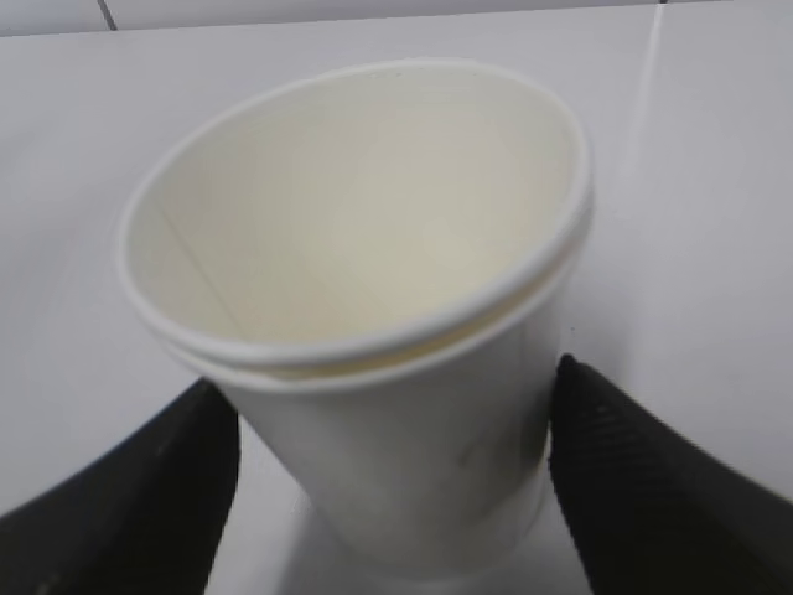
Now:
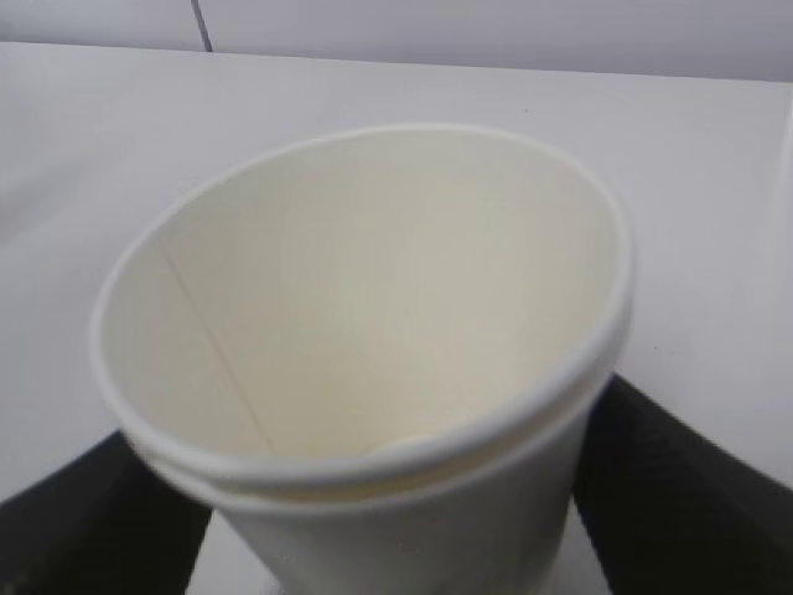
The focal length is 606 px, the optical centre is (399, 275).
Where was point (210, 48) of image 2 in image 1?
[113, 27]
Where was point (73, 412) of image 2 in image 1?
[33, 365]
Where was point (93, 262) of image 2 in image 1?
[29, 238]
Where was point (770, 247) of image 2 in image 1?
[634, 146]
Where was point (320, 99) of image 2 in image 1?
[231, 65]
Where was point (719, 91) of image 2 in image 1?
[594, 19]
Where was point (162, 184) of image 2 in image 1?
[85, 160]
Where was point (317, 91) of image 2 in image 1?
[227, 57]
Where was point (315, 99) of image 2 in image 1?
[226, 65]
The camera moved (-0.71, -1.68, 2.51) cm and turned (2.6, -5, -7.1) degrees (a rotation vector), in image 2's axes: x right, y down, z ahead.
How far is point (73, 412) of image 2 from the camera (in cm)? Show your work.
In image 1: (33, 365)
Lens distortion: small
With the camera's turn undone = (33, 365) rotated by (-2.6, 5, 7.1) degrees = (90, 347)
Parallax in y = 347 − 412 = -65 px
Pixels from centre = 347 − 275 = 72 px
Depth = (focal length × move down − pixels from centre × move ahead) / parallax = (606 × (-1.68) − 72 × 2.51) / (-65) = (-1018.08 − 180.72) / (-65) = -1198.8 / (-65) = 18.4 cm
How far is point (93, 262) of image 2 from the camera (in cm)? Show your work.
In image 1: (29, 238)
Lens distortion: small
With the camera's turn undone = (29, 238) rotated by (-2.6, 5, 7.1) degrees = (104, 227)
Parallax in y = 227 − 262 = -35 px
Pixels from centre = 227 − 275 = -48 px
Depth = (focal length × move down − pixels from centre × move ahead) / parallax = (606 × (-1.68) − (-48) × 2.51) / (-35) = (-1018.08 − (-120.48)) / (-35) = -897.6 / (-35) = 25.6 cm
